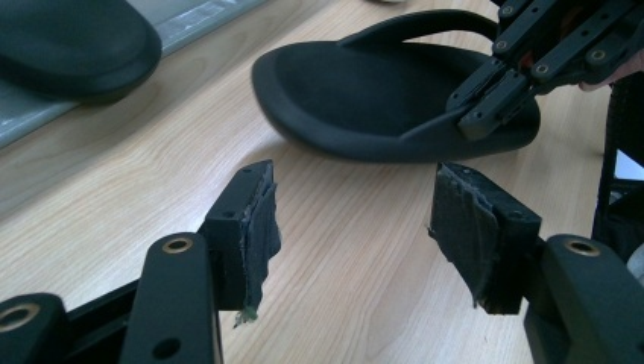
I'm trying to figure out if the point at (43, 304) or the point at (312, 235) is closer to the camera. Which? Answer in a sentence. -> The point at (43, 304) is closest.
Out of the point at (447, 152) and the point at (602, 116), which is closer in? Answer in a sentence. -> It's the point at (447, 152).
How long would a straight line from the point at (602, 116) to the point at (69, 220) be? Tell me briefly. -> Approximately 0.537 metres.
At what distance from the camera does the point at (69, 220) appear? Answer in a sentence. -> It's about 0.179 metres away.
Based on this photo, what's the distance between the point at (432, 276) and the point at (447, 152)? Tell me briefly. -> roughly 0.088 metres
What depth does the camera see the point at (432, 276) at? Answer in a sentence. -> It's 0.226 metres away.
